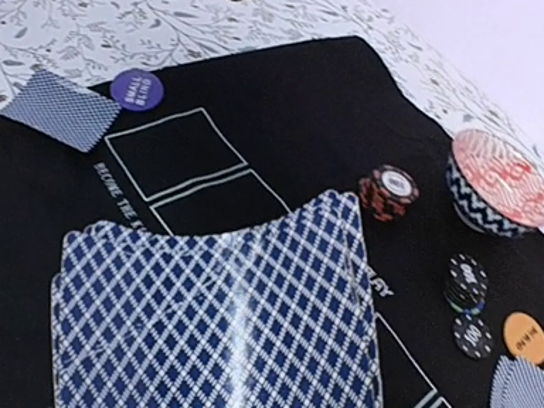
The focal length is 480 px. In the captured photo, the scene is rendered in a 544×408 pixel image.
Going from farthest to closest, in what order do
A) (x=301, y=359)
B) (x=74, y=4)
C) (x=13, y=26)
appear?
(x=74, y=4) > (x=13, y=26) > (x=301, y=359)

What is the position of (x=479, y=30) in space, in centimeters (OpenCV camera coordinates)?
(29.6, -24.6, 61.5)

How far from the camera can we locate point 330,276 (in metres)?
0.08

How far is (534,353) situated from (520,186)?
171mm

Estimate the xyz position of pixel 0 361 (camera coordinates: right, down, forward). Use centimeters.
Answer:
(-15.5, 9.0, 23.6)

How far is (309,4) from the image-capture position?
66.1 centimetres

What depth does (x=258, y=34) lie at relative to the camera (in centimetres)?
55.8

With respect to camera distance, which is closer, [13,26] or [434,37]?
[13,26]

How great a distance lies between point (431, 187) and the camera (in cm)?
44.7

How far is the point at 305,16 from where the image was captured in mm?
629

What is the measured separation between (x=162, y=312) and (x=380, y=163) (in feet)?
1.29

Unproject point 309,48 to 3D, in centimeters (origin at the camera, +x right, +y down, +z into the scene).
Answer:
(4.4, -17.3, 52.2)

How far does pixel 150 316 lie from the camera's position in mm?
76

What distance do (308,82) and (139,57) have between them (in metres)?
0.17

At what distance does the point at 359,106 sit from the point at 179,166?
0.22 m

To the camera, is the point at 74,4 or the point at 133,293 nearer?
the point at 133,293

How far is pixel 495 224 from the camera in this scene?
38.2cm

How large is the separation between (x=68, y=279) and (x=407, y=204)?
34.0cm

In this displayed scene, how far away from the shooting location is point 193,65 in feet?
1.46

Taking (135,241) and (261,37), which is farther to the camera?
(261,37)

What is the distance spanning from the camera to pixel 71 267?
0.08 m

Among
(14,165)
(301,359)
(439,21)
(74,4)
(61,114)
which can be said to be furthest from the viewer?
(439,21)

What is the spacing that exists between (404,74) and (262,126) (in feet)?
0.86
